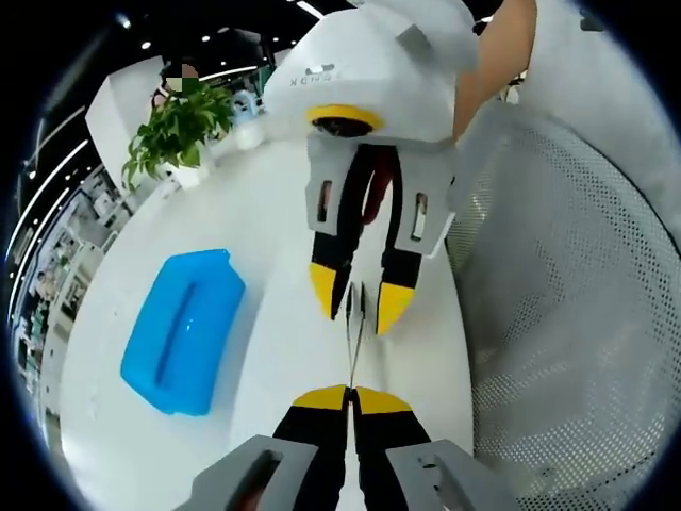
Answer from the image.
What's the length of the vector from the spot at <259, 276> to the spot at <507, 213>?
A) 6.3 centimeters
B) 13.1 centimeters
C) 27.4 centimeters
C
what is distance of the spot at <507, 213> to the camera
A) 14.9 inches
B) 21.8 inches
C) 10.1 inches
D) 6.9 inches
D
